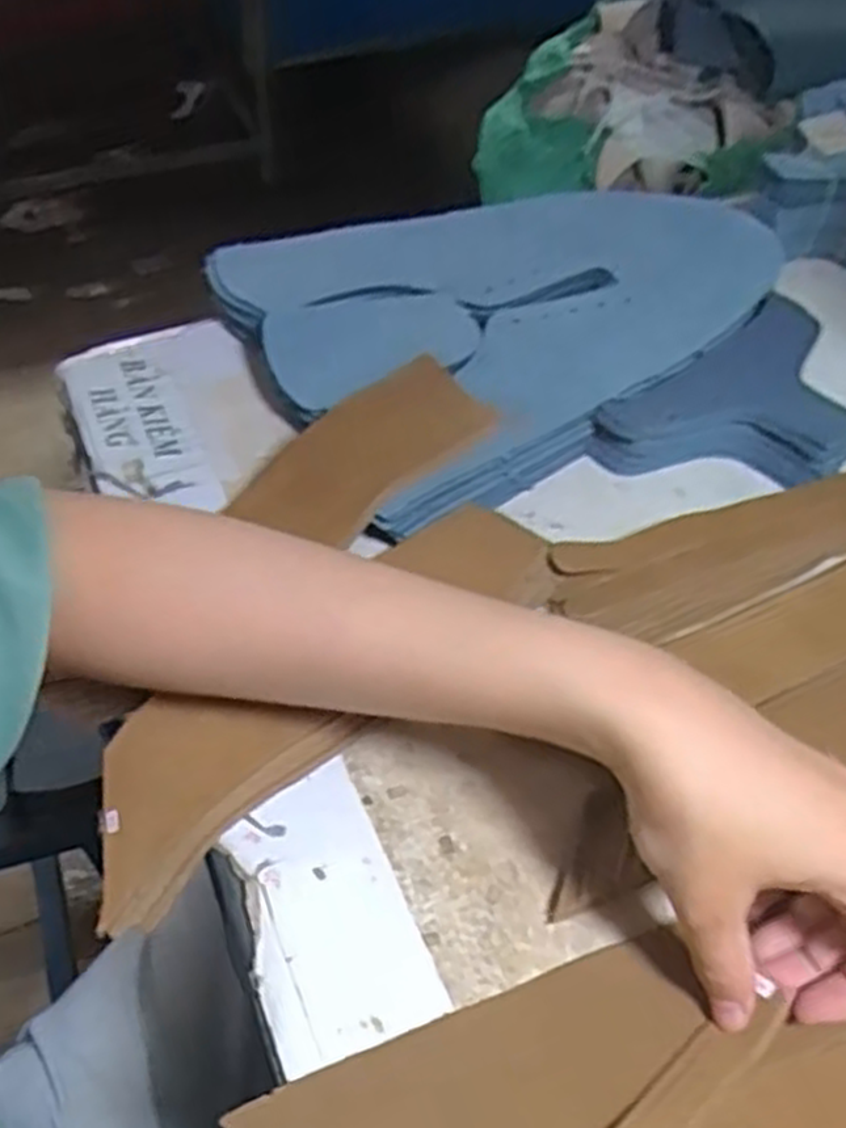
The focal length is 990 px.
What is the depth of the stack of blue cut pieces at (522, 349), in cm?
53.1
